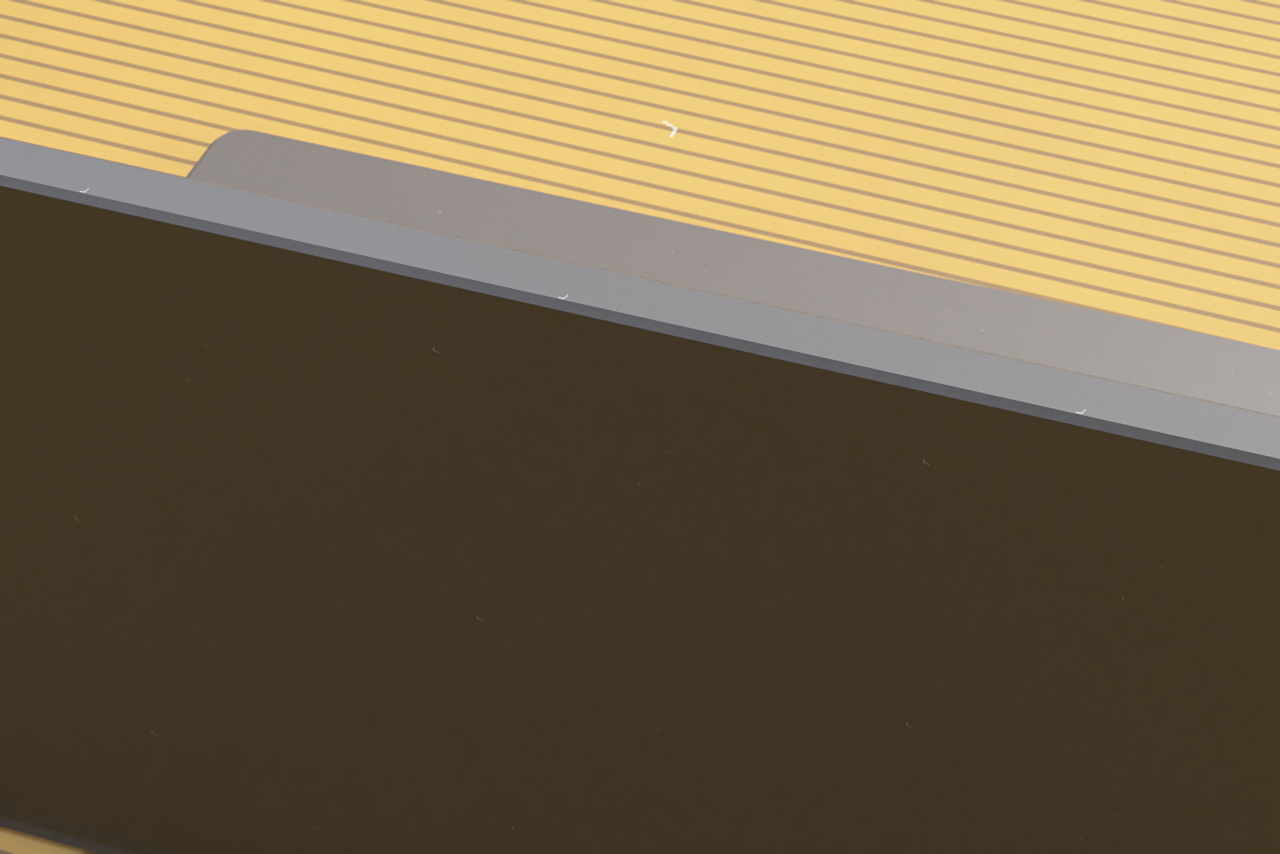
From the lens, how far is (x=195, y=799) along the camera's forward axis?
1.709 feet

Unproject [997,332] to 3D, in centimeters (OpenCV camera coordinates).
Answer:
(8.2, -2.2, 66.5)

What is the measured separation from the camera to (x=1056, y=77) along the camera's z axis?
30.18 inches

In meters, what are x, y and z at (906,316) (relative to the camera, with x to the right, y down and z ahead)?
(0.062, -0.026, 0.669)

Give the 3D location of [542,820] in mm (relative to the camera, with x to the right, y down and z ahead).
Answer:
(-16, 66, 484)

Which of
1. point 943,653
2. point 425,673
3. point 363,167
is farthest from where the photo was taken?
point 363,167

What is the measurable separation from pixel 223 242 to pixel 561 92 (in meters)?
0.384

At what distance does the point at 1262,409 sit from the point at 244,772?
26.1 cm

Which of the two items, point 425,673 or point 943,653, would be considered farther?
point 425,673

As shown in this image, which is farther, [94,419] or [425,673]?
[425,673]

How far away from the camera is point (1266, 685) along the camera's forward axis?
15.16 inches

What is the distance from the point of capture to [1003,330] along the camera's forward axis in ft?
2.185

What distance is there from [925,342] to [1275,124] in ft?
1.378

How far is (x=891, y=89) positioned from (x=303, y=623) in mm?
349

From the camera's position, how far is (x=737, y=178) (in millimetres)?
728

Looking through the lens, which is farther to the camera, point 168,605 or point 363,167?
point 363,167

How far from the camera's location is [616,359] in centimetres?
37.1

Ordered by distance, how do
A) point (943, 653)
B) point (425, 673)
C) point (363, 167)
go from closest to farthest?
point (943, 653)
point (425, 673)
point (363, 167)

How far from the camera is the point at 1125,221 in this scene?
0.719 metres

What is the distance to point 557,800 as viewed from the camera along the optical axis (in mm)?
477

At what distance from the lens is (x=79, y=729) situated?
1.680ft

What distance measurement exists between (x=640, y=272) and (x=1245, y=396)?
0.142m

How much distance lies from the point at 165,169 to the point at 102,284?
336 millimetres
